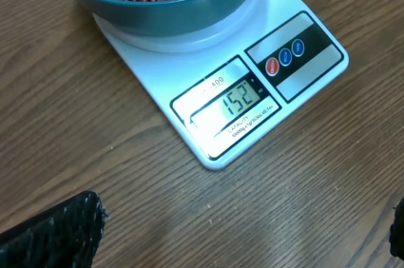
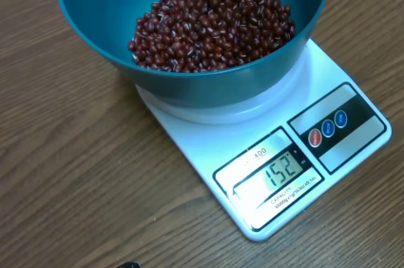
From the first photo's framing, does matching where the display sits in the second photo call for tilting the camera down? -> no
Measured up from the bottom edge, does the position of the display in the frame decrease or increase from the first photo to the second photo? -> decrease
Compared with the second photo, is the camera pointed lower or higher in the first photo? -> lower
